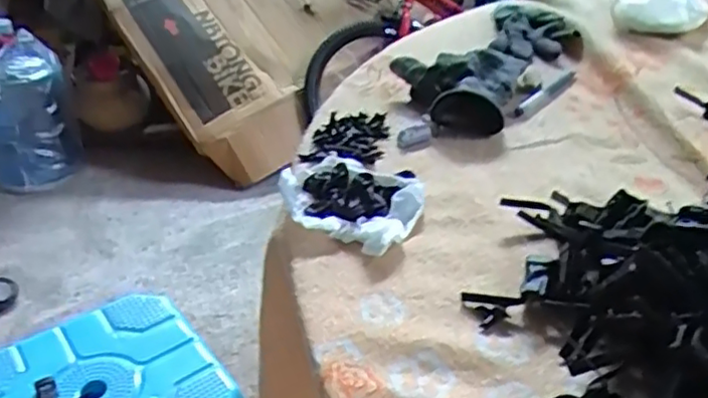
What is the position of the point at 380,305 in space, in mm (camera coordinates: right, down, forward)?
(17, 66, 413)

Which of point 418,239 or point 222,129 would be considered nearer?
point 418,239

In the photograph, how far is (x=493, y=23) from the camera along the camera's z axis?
0.842 meters

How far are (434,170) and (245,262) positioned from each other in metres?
1.449

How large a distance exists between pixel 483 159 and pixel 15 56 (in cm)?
200.8

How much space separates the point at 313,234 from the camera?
0.477 metres

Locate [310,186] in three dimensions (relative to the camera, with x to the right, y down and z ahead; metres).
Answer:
(-0.034, -0.010, 0.518)

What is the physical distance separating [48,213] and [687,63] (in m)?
2.003

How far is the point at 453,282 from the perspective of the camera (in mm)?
428

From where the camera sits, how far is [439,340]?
0.384 m

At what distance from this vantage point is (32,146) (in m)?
2.218

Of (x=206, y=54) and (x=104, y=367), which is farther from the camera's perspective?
(x=206, y=54)

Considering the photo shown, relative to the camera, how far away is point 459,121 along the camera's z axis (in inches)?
24.10

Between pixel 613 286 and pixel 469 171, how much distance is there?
0.189m

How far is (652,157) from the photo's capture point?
560 mm

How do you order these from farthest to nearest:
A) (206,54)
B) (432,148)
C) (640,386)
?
(206,54), (432,148), (640,386)

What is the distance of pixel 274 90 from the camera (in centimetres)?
227.3

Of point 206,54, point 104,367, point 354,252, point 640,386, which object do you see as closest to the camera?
point 640,386

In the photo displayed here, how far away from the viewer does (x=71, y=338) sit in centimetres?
79.5

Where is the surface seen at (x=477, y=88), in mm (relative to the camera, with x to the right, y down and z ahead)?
(114, -102, 615)

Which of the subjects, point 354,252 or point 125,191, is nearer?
point 354,252

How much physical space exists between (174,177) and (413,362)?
8.153 ft

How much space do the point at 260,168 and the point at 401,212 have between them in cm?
207.6
